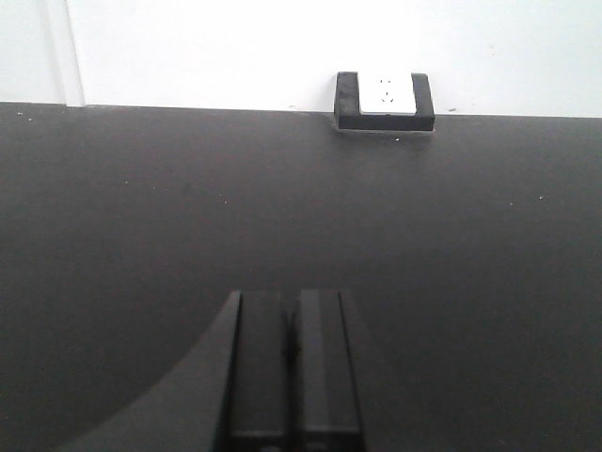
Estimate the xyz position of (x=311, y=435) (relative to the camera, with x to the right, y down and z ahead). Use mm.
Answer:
(4, 37, 74)

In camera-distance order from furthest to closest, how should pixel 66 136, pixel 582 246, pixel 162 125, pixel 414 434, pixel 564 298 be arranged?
pixel 162 125, pixel 66 136, pixel 582 246, pixel 564 298, pixel 414 434

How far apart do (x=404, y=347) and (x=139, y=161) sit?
0.396 metres

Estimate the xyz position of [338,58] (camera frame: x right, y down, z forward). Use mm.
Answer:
(81, -232, 737)

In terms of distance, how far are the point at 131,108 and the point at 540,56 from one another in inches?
26.02

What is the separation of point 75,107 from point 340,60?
42.9cm

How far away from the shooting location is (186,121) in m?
0.709

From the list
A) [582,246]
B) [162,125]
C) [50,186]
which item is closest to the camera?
[582,246]

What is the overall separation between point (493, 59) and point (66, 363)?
2.391 ft

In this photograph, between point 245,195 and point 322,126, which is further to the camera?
point 322,126

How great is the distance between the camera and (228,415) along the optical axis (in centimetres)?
7.6

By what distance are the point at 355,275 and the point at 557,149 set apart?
1.469 feet

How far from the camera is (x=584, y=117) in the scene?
79.4 cm

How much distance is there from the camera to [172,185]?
1.697ft

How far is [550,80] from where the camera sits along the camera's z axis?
30.03 inches

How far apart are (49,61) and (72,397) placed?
607mm

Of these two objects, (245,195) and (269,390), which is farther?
(245,195)

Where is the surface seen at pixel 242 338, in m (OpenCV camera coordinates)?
(-0.009, 0.028, 0.096)

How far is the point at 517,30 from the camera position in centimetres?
72.2

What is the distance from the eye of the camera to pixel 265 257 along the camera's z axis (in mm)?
402

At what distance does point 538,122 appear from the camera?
2.500ft

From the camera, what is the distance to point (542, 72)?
0.756 metres

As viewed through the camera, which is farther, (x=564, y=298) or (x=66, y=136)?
(x=66, y=136)
